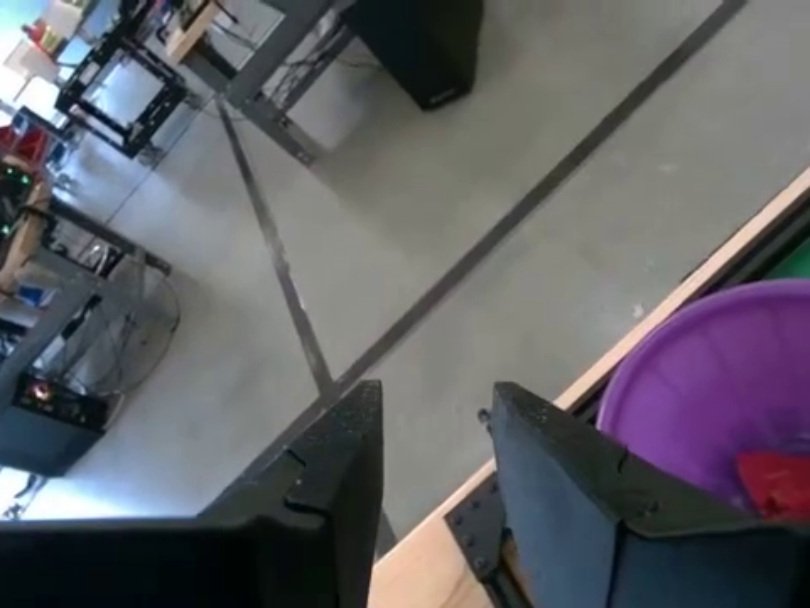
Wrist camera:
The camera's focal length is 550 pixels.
- how far r the fingers from the purple bucket at [790, 389]
- ~30.1 cm
